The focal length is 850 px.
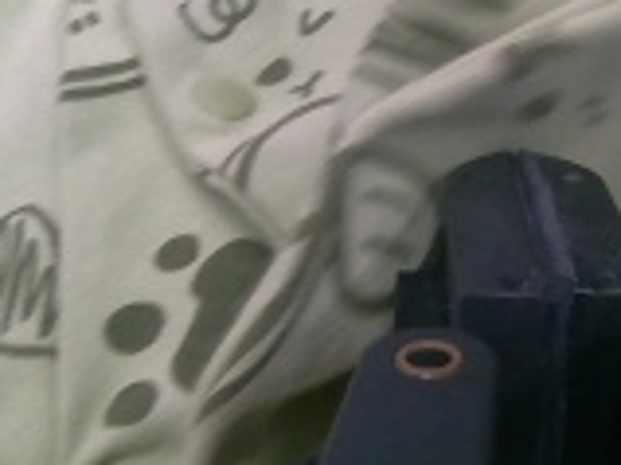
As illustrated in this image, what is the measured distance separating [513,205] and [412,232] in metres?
0.013

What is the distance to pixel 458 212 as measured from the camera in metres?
0.089

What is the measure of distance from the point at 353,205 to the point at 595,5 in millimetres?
35

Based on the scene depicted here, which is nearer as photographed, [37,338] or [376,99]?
[376,99]

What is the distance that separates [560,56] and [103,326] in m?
0.072

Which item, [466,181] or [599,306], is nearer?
[599,306]

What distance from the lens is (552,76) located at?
9.3 centimetres

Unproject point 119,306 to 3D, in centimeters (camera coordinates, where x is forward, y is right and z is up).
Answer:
(12.4, -2.6, -1.0)

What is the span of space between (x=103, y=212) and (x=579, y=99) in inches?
2.85

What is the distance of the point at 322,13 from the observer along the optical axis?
0.147 m

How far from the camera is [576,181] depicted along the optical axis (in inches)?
3.65

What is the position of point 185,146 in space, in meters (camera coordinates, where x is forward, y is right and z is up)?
(0.135, -0.019, 0.013)

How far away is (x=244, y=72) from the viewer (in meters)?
0.141

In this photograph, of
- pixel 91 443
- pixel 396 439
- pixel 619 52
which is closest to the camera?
pixel 396 439

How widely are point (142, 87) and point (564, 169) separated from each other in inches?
2.92

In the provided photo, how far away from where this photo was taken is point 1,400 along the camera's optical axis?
0.392 feet

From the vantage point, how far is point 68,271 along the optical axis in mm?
128

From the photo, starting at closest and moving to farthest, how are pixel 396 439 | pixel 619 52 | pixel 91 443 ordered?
pixel 396 439, pixel 619 52, pixel 91 443

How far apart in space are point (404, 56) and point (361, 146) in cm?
1.4

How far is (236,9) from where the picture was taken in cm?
14.7

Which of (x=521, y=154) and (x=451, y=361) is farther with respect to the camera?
(x=521, y=154)

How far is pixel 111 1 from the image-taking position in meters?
0.150

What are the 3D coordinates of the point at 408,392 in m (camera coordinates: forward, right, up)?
(0.068, 0.008, -0.013)
